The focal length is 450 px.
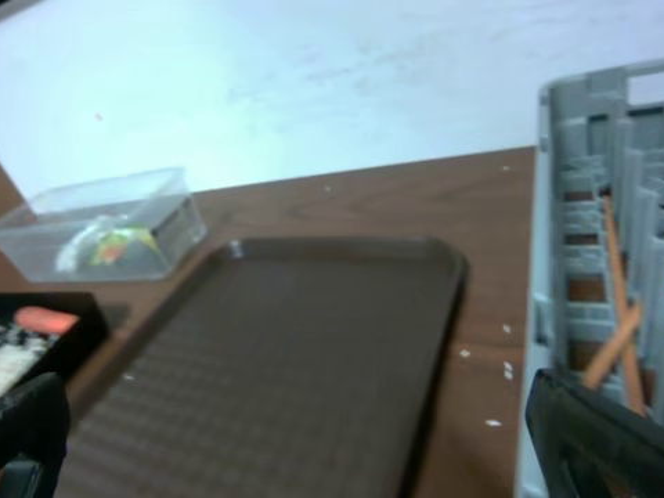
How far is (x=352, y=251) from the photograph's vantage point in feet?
1.566

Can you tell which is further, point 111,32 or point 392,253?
point 111,32

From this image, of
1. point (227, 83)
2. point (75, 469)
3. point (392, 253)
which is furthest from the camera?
point (227, 83)

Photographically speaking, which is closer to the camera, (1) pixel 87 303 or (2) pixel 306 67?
(1) pixel 87 303

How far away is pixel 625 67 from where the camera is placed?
1.406 feet

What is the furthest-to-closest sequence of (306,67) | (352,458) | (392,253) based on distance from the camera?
1. (306,67)
2. (392,253)
3. (352,458)

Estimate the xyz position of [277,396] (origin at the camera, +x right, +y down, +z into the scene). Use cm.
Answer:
(-4.2, 11.3, 34.1)

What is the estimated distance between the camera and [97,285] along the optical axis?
58.3 cm

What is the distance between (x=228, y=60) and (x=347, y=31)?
177 millimetres

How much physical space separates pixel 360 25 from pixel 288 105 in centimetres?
14.7

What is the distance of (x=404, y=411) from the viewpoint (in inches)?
11.91

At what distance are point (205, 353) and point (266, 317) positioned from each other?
0.213ft

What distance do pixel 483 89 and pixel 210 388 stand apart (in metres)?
0.451

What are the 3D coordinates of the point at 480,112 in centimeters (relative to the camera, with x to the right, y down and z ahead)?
(18.1, -16.7, 56.1)

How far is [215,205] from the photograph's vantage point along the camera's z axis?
2.282 feet

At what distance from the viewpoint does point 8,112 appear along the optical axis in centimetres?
81.9

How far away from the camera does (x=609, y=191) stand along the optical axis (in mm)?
418

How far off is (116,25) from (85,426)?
569 millimetres

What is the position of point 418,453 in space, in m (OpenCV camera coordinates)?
(0.052, 0.125, 0.278)

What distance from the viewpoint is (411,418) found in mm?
295

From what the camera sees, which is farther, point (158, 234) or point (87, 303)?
point (158, 234)

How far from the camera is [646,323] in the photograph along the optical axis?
26.4 cm

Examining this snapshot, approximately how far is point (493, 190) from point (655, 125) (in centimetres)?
15.2
